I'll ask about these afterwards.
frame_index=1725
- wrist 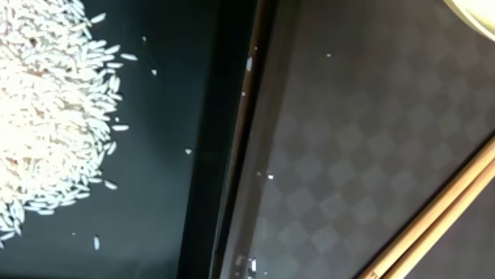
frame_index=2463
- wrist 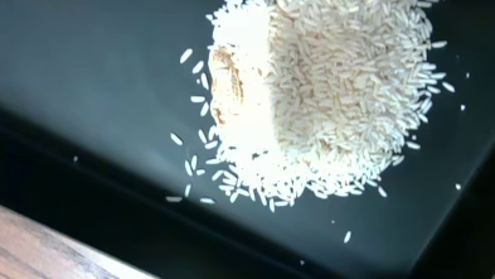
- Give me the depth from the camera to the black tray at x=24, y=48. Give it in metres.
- Its depth is about 0.191 m.
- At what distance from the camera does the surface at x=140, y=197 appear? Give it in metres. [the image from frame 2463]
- It's 0.196 m away.
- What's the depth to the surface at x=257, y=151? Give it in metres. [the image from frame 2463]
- That's 0.186 m.
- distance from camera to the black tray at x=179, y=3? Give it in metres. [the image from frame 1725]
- 0.186 m.
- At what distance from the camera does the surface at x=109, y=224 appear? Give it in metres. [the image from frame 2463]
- That's 0.173 m.
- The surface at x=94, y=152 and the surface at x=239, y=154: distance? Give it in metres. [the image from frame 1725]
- Straight line: 0.063 m.
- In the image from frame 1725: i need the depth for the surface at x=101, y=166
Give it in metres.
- It's 0.189 m away.
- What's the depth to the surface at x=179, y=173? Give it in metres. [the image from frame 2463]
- It's 0.193 m away.
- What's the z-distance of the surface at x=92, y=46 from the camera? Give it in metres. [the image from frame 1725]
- About 0.181 m from the camera.
